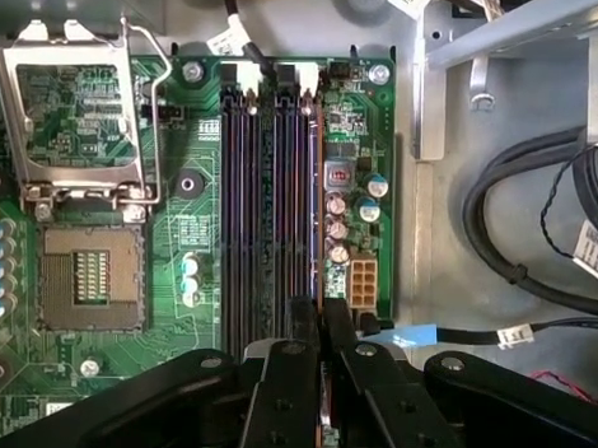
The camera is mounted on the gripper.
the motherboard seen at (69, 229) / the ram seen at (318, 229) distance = 10 centimetres
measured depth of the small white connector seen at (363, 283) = 19 centimetres
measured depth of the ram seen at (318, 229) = 18 centimetres
